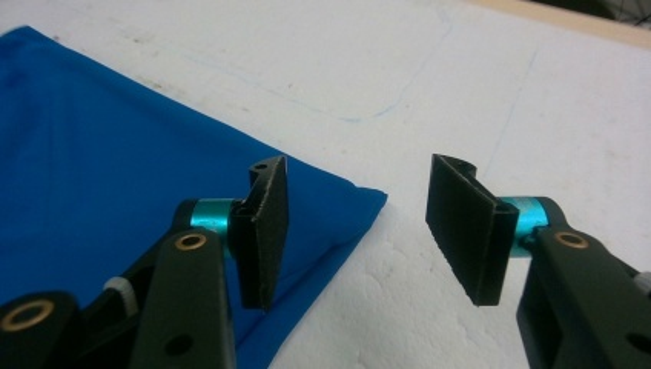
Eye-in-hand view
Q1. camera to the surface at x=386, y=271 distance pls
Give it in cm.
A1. About 16.2 cm.

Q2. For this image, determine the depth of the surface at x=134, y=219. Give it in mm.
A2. Somewhere near 178 mm.

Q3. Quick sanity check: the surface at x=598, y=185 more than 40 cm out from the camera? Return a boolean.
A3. False

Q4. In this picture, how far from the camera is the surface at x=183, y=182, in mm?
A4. The depth is 189 mm.

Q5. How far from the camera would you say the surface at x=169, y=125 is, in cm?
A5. It's about 21.8 cm away.

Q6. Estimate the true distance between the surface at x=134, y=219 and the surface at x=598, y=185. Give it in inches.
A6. 10.2 in or so.

